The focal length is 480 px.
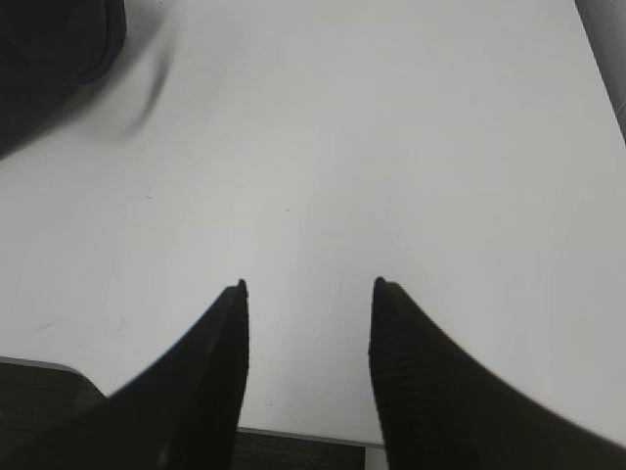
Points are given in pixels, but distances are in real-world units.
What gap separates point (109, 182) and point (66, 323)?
0.125 metres

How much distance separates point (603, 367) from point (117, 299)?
361 millimetres

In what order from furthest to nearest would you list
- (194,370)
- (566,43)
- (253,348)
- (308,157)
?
(566,43)
(308,157)
(253,348)
(194,370)

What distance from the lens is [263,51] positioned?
51.8cm

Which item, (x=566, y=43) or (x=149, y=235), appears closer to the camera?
(x=149, y=235)

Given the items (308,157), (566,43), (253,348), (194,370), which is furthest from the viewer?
(566,43)

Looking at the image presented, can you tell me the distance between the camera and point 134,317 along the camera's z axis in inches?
13.75

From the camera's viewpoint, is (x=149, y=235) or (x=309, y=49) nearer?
(x=149, y=235)

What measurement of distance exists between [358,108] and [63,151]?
0.276m

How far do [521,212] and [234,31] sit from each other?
354 millimetres

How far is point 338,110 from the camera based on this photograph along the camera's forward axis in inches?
18.88

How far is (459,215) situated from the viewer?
420 mm

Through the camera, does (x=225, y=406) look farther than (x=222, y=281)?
No

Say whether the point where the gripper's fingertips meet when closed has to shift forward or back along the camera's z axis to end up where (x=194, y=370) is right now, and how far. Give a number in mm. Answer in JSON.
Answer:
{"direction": "back", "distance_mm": 41}

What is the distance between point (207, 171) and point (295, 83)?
141mm

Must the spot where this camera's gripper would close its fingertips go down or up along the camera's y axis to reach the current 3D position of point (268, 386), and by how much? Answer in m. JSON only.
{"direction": "down", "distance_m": 0.090}

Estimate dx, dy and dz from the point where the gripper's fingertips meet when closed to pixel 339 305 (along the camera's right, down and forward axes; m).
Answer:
(0.020, 0.042, 0.245)

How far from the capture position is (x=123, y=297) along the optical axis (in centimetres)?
35.7

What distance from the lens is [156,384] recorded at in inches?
3.02

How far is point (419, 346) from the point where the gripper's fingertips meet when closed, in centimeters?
3.9

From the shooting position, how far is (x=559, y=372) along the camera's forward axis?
1.154 ft

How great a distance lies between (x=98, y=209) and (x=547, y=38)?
0.522 meters

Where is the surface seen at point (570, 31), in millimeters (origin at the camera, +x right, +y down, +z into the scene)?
(305, -222, 578)

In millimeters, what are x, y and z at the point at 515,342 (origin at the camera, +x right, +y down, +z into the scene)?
(150, 93, 362)

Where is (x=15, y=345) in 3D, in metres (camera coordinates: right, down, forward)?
(-0.206, 0.088, 0.333)

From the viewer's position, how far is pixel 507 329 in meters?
0.367

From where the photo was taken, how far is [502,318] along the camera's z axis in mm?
371
